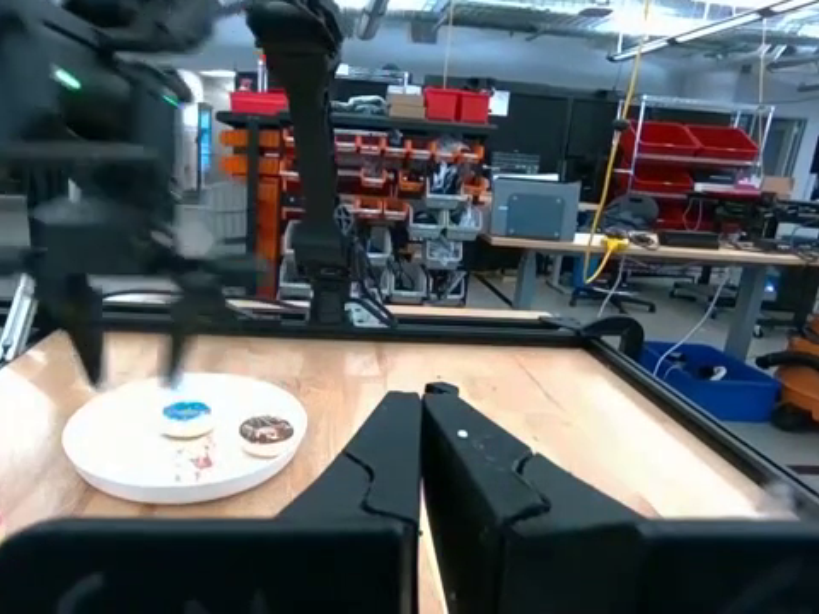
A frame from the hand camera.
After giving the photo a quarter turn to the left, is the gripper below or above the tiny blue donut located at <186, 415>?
Above.
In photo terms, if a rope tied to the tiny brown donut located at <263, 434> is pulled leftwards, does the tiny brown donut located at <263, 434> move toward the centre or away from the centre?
Away from the centre.
